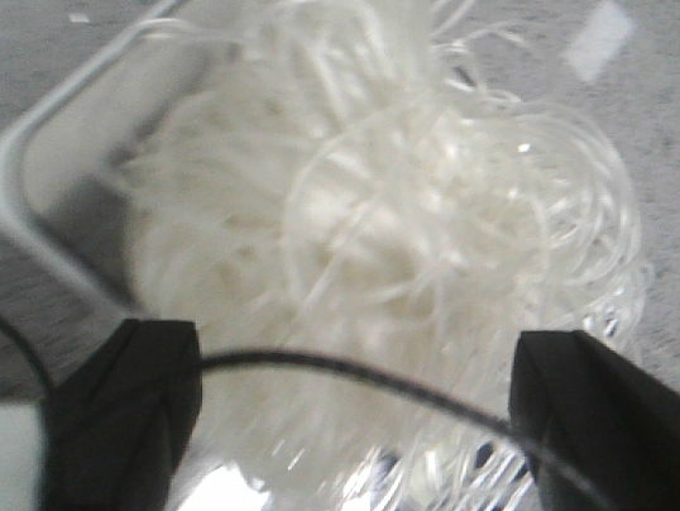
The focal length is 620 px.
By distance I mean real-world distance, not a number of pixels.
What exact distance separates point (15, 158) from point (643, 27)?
0.276 meters

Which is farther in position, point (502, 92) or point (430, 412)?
point (502, 92)

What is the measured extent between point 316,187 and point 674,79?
0.208 meters

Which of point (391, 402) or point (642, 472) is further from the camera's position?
point (391, 402)

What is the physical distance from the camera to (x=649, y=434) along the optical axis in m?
0.078

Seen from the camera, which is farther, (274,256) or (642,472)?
(274,256)

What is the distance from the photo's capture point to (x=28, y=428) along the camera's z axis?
75 mm

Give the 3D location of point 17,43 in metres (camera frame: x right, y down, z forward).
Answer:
(-0.107, -0.070, 0.209)

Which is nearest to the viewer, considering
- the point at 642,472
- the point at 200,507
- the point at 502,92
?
the point at 642,472

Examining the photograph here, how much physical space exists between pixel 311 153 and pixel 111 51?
0.259ft

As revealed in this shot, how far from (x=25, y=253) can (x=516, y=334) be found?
16.6 centimetres

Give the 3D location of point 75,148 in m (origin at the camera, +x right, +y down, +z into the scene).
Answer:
(-0.074, -0.030, 0.177)

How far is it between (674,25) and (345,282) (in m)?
0.229

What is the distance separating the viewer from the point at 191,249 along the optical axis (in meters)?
0.181

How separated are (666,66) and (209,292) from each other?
0.809 feet

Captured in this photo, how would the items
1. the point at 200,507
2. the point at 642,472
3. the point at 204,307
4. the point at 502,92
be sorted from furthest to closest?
the point at 502,92, the point at 200,507, the point at 204,307, the point at 642,472

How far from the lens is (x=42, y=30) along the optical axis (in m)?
0.211

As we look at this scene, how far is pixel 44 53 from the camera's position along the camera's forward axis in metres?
0.211

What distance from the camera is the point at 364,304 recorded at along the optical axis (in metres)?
0.191

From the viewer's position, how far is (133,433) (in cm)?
8.2

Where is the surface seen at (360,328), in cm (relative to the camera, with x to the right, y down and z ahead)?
(0.6, 2.2, 19.0)

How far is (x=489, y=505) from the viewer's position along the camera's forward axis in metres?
0.222

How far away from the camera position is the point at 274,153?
187 mm
